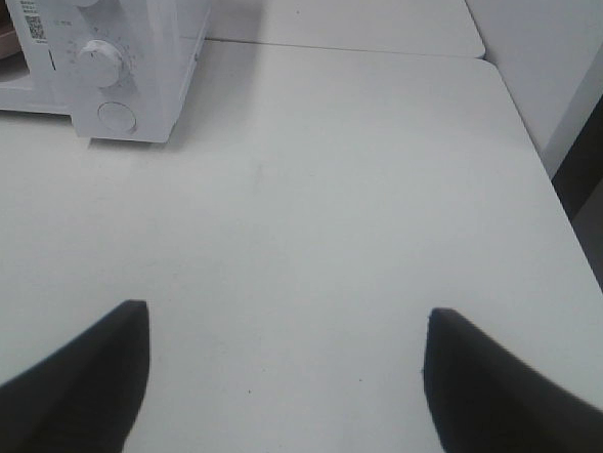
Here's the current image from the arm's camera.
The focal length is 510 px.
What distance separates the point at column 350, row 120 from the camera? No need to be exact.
0.58 meters or so.
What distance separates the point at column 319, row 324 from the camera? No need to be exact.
0.40 meters or so.
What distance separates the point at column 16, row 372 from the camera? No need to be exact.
0.36 meters or so.
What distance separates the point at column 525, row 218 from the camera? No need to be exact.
0.49 meters or so.
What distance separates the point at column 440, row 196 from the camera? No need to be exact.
0.51 meters or so.
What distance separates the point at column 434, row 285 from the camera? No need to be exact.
0.43 meters or so.
